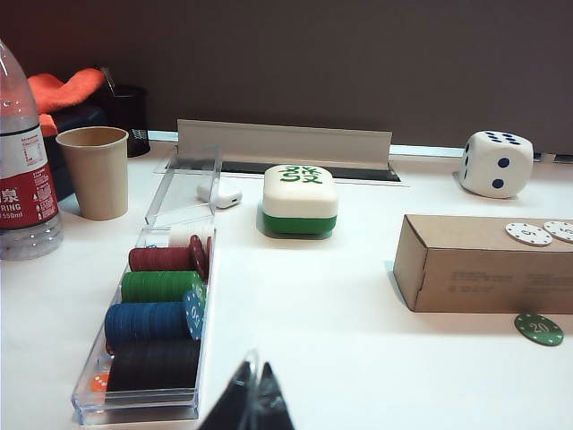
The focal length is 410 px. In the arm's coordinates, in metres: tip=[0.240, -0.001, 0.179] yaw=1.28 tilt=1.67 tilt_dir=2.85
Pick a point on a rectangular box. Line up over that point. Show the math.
Rectangular box: pixel (488, 262)
Going straight down, the gripper lands: below the picture
Gap right in the picture ~ 0.176 m
Gap up in the picture ~ 0.232 m
Picture right, in the arm's axes = (cos(yaw), sin(yaw)) = (cos(1.28), sin(1.28)) = (0.287, 0.958)
Picture up, in the arm's axes = (-sin(yaw), cos(yaw)) = (-0.958, 0.287)
Move = gap right * picture right + gap up * picture up = 0.176 * (0.287, 0.958) + 0.232 * (-0.958, 0.287) = (-0.172, 0.235) m
New position = tip + move = (0.240, -0.001) + (-0.172, 0.235) = (0.068, 0.234) m
Length of the move = sqrt((-0.172)**2 + 0.235**2) = 0.291 m
Lined up before moving (within 0.02 m)? 0.291 >= 0.02, so no
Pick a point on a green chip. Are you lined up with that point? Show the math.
Green chip: pixel (537, 329)
Going straight down, the gripper lands: below the picture
Gap right in the picture ~ 0.223 m
Gap up in the picture ~ 0.216 m
Picture right, in the arm's axes = (cos(yaw), sin(yaw)) = (cos(1.28), sin(1.28)) = (0.287, 0.958)
Picture up, in the arm's axes = (-sin(yaw), cos(yaw)) = (-0.958, 0.287)
Move = gap right * picture right + gap up * picture up = 0.223 * (0.287, 0.958) + 0.216 * (-0.958, 0.287) = (-0.143, 0.276) m
New position = tip + move = (0.240, -0.001) + (-0.143, 0.276) = (0.097, 0.275) m
Length of the move = sqrt((-0.143)**2 + 0.276**2) = 0.311 m
Lined up (within 0.02 m)? 0.311 >= 0.02, so no
